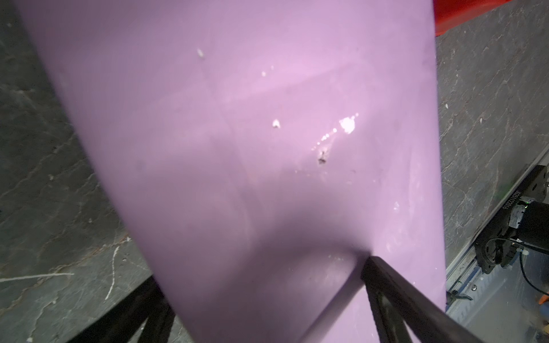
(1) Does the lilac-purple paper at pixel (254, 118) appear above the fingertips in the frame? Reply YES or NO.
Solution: YES
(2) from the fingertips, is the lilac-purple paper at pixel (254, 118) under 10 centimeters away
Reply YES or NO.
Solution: YES
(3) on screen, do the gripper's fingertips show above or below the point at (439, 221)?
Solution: below
